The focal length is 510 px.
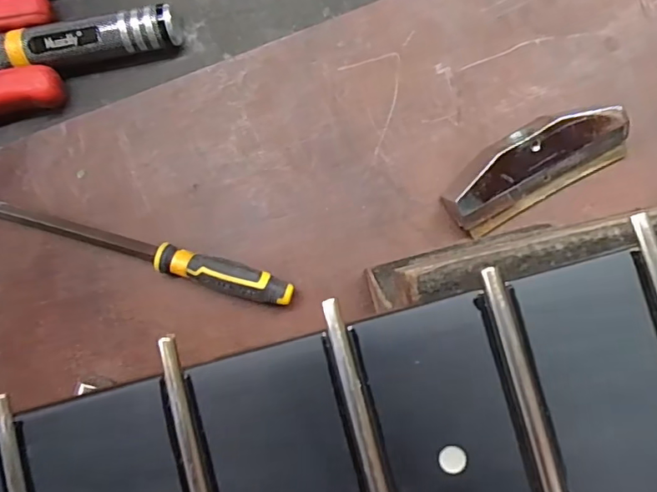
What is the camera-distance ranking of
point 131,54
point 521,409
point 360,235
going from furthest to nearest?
point 131,54, point 360,235, point 521,409

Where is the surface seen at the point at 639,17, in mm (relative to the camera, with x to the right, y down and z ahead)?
(111, -82, 192)

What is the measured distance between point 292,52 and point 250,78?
0.062ft

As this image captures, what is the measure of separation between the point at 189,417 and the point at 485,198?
0.431 ft

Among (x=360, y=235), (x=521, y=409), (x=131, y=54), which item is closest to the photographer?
(x=521, y=409)

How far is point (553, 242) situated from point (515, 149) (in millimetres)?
87

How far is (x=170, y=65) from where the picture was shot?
217mm

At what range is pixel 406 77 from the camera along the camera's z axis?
0.192 m

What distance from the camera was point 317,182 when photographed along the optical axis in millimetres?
191

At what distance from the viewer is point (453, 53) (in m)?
0.192

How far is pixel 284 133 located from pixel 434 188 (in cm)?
6.0

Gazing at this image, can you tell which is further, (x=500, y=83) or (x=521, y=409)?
(x=500, y=83)

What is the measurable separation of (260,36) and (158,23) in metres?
0.043

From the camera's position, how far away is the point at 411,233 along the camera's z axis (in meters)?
0.190

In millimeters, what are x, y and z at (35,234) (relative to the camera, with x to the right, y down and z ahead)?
(-114, -4, 189)

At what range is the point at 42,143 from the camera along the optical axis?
19.0 centimetres

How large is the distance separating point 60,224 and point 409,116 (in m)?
0.138

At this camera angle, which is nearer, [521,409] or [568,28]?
[521,409]

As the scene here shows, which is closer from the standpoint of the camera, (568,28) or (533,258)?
(533,258)

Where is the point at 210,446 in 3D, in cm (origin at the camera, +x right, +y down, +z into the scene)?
(-1.9, 3.2, 7.8)

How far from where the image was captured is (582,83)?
19.2cm

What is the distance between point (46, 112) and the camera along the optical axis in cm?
21.5

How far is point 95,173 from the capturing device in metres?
0.191
